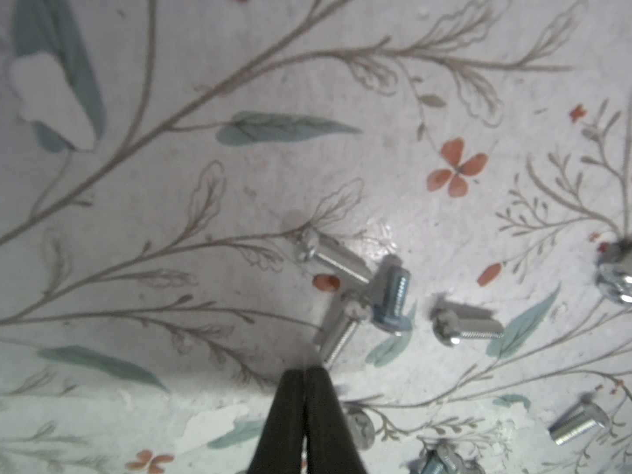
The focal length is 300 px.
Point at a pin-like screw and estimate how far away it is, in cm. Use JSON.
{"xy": [320, 248], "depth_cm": 7.1}
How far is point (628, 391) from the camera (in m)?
0.124
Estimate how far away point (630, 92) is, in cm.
6.7
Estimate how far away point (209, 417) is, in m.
0.094
